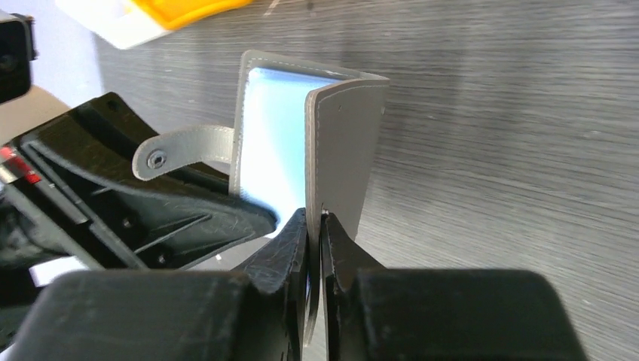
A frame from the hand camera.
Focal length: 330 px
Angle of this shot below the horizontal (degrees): 45
